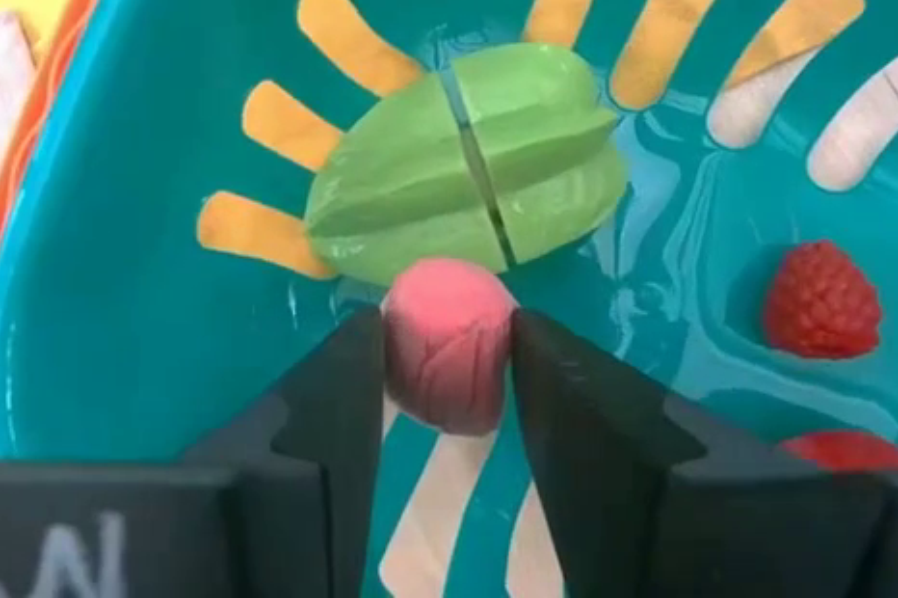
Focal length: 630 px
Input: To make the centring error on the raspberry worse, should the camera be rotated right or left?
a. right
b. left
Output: b
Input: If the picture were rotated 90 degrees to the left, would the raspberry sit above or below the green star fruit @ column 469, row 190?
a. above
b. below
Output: a
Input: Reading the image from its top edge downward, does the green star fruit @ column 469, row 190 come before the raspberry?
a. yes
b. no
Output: a
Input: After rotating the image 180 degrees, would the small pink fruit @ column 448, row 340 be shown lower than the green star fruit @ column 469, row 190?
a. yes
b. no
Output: b
